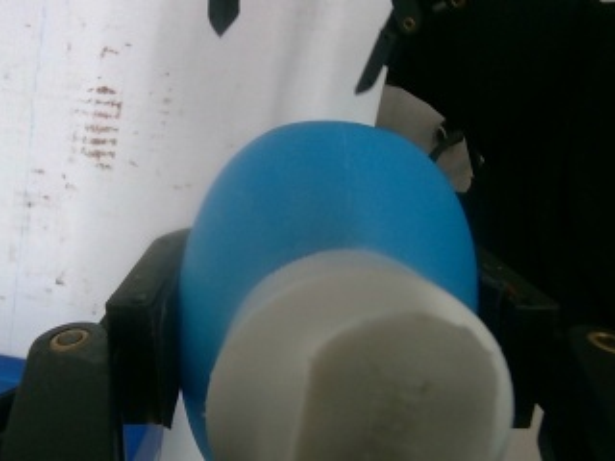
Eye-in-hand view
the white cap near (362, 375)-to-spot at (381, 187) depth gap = 0.025 metres
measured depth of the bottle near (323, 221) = 0.072 metres
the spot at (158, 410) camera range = 0.073 metres
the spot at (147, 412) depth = 0.073 metres
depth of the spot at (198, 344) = 0.075 metres
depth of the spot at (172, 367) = 0.077 metres
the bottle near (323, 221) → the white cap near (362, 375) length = 0.028 metres
